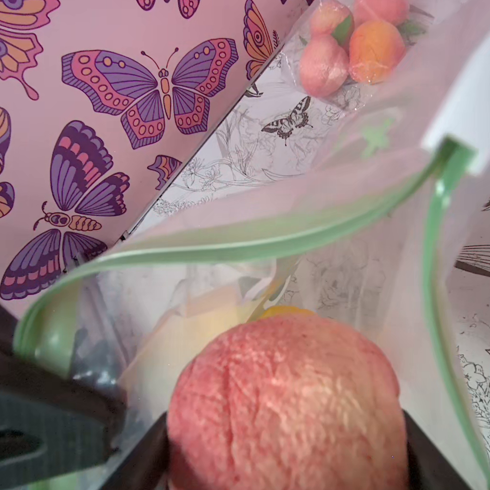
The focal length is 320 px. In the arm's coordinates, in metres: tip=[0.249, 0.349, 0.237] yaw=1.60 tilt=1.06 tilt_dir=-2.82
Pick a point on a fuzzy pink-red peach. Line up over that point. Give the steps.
Fuzzy pink-red peach: pixel (287, 423)
Where the gripper would land: (285, 431)
Error right in the picture ≈ 0.014 m
Error up in the picture ≈ 0.001 m
Picture right, in the arm's axes = (cos(yaw), sin(yaw)) = (cos(1.60), sin(1.60)) = (-0.029, 1.000)
Picture up, in the arm's axes = (-sin(yaw), cos(yaw)) = (-1.000, -0.029)
Move = error right · picture right + error up · picture up = 0.014 · (-0.029, 1.000) + 0.001 · (-1.000, -0.029) = (-0.001, 0.014) m
Goal = tip + move = (0.249, 0.349) + (-0.001, 0.014) = (0.248, 0.363) m
Distance to move = √((-0.001)² + 0.014²) = 0.014 m
Already lined up (within 0.02 m)? 0.014 < 0.02, so yes
